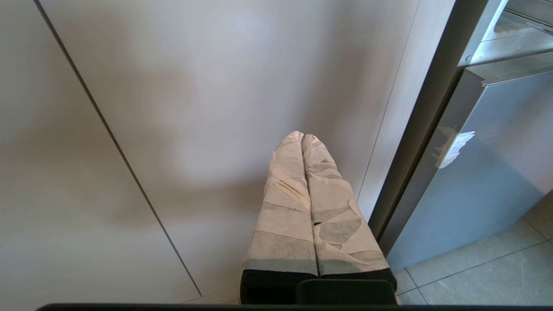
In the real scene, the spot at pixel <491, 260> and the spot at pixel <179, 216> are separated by 115.8 centimeters, point to point.
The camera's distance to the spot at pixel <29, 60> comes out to 30.7 centimeters.
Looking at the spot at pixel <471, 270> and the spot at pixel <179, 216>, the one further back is the spot at pixel <471, 270>.
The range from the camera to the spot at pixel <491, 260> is 106.6 centimeters.
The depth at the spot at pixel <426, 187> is 62.8 centimeters.
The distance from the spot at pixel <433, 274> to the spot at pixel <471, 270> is 14.4 centimeters.
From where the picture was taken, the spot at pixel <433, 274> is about 103.9 centimeters away.
